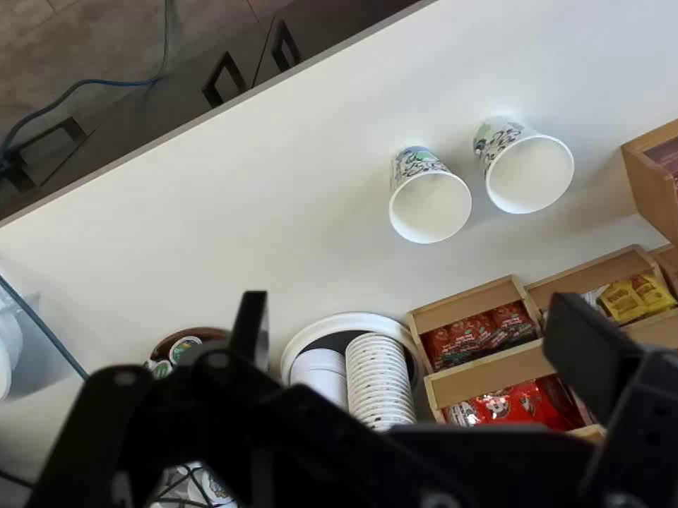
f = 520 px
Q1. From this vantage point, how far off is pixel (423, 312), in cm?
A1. roughly 77.7 cm

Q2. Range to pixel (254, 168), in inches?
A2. roughly 25.4 in

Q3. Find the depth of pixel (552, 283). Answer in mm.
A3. roughly 744 mm

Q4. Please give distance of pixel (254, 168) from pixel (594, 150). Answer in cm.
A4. roughly 41.7 cm

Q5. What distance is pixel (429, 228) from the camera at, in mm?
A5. roughly 588 mm

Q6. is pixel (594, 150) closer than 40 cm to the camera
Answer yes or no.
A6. no

